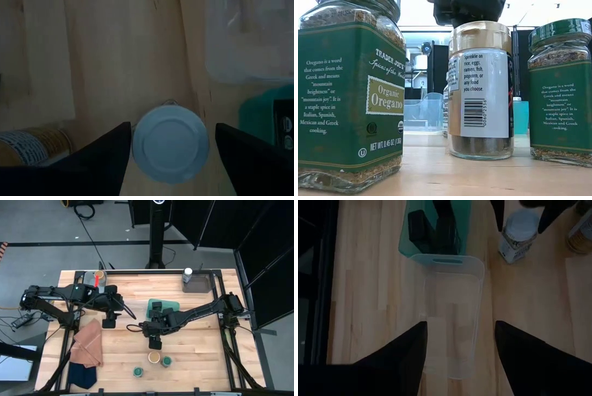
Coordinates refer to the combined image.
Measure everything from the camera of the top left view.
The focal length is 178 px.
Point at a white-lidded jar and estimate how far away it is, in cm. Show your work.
Pixel: (170, 144)
Edge pixels: (170, 104), (170, 183)
Apparent span = 183 - 104 = 79 px
Real span ≈ 4.2 cm
Depth = focal length × real span / apparent span = 178 × 4.2 / 79 = 9.5 cm
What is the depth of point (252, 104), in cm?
19.7
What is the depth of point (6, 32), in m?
0.20
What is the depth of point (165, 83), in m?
0.21
